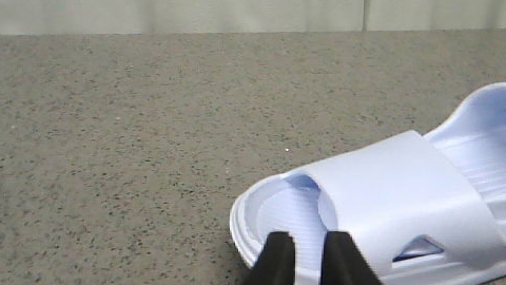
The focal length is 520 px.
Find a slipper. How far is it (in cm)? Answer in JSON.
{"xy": [434, 198], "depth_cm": 26.5}
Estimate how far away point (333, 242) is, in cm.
10.5
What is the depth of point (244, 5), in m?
0.583
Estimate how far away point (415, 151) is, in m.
0.299
